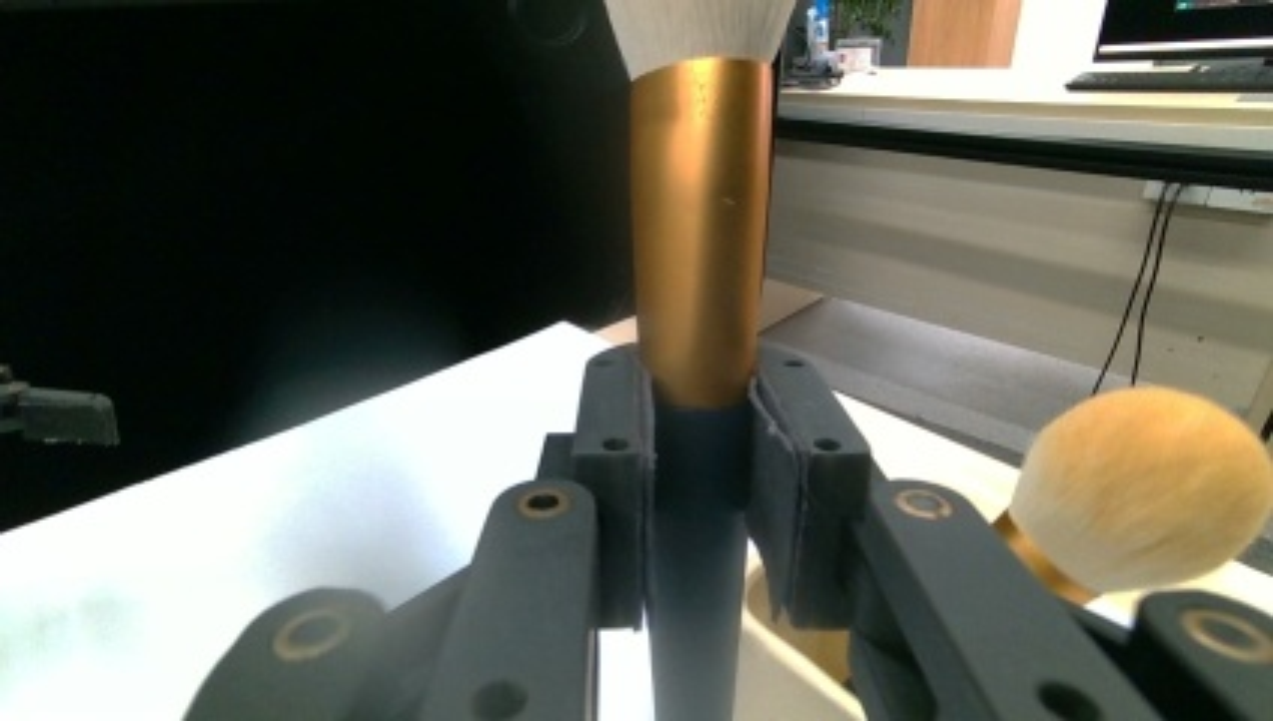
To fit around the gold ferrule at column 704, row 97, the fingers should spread 1.6 cm.
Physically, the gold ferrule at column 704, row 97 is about 4.2 cm in length.
